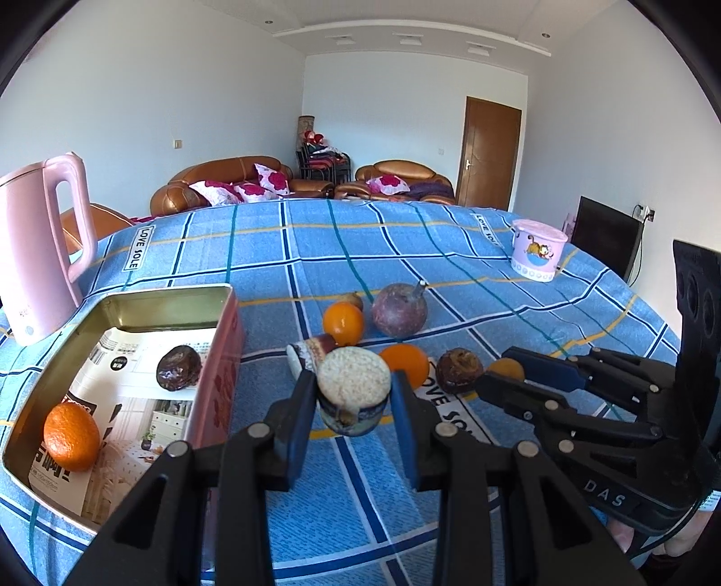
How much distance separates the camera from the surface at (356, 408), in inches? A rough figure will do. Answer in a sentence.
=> The surface at (356, 408) has a depth from the camera of 4 inches.
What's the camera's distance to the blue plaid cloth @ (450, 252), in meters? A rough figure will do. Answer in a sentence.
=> From the viewpoint of this photo, the blue plaid cloth @ (450, 252) is 0.42 meters away.
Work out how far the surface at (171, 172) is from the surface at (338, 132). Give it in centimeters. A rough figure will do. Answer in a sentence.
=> The straight-line distance between the surface at (171, 172) and the surface at (338, 132) is 273 centimeters.
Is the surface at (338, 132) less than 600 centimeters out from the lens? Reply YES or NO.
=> YES
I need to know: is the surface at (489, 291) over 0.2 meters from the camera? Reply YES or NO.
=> YES
